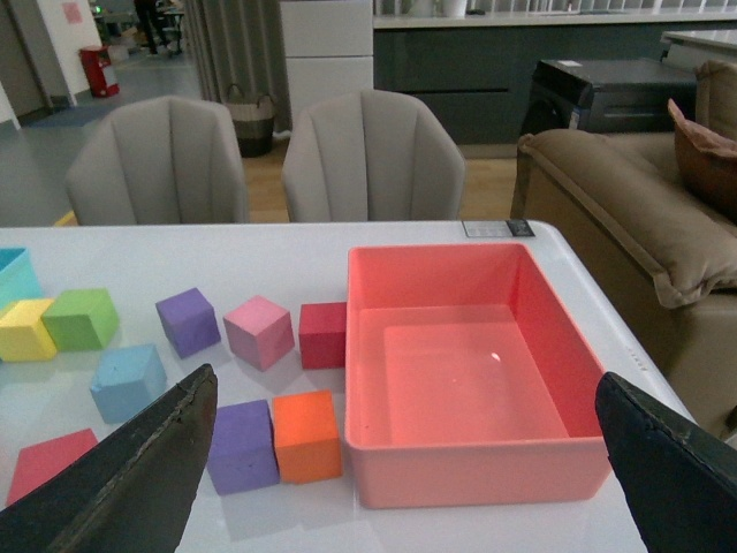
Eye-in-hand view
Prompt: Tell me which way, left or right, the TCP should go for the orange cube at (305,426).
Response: From what I can see, left.

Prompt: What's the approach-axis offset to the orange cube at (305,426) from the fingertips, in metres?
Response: About 0.232 metres along the axis.

